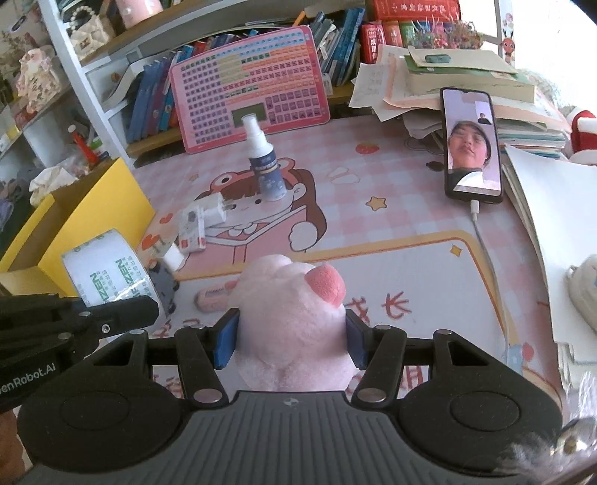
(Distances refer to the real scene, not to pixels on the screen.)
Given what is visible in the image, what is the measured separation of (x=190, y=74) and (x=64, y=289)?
0.488 meters

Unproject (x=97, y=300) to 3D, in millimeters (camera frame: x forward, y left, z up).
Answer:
(130, 110, -30)

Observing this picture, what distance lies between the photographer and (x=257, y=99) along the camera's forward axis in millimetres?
495

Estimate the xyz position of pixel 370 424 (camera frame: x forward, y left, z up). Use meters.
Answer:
(0.047, -0.017, -0.036)

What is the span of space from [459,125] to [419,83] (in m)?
0.091

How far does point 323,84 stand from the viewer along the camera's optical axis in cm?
46.9

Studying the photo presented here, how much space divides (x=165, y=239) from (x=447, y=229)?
364 millimetres

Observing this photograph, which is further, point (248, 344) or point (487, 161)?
point (487, 161)

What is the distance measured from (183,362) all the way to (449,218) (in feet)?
0.984

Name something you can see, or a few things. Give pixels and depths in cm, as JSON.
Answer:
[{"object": "mat", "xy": [392, 209], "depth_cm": 30.5}, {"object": "white charger plug", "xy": [215, 211], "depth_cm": 34.4}, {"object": "phone", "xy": [472, 146], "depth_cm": 26.7}, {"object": "white spray bottle", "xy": [265, 164], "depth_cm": 32.4}, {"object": "pink keyboard-chart board", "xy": [250, 82], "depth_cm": 48.2}, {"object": "pink plush toy", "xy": [295, 321], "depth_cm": 11.0}]

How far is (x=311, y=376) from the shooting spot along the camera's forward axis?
0.110 meters

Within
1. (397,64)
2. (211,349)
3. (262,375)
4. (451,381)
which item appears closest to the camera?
(451,381)

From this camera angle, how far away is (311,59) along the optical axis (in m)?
0.448

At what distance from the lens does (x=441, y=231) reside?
26.6 centimetres

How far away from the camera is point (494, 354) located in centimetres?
16.9

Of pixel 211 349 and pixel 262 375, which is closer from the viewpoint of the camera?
pixel 211 349

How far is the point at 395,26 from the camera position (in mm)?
450

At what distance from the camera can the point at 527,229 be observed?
0.734 feet
